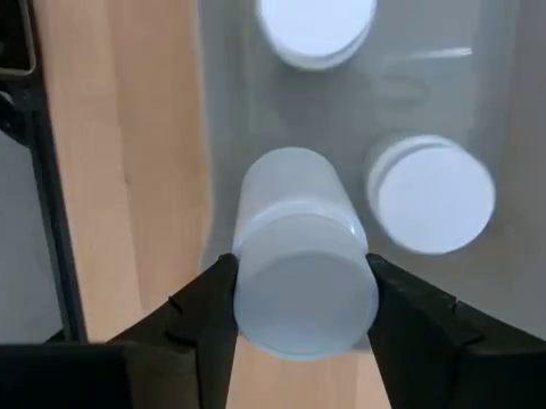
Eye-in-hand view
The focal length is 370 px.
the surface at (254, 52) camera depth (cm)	19.1
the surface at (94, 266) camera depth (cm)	24.4
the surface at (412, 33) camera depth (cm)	17.7
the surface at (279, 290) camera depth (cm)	8.9
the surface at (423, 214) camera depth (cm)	13.4
